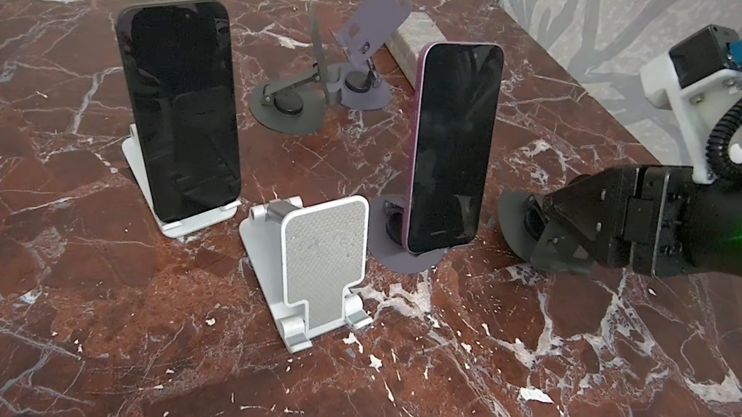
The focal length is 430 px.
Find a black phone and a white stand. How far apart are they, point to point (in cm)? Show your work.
Black phone: pixel (172, 38), depth ≈ 26.7 cm
White stand: pixel (304, 244), depth ≈ 27.6 cm
Gap across the image ≈ 14.7 cm
Depth gap = 27.6 - 26.7 = 0.9 cm
Straight-line distance = sqrt(gap across the image^2 + depth gap^2) = sqrt(14.7^2 + 0.9^2) = 14.7 cm
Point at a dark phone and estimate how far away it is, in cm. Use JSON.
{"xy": [460, 67], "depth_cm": 29.8}
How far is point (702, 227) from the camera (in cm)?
26.2
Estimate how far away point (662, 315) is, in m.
0.421
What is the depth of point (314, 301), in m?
0.302
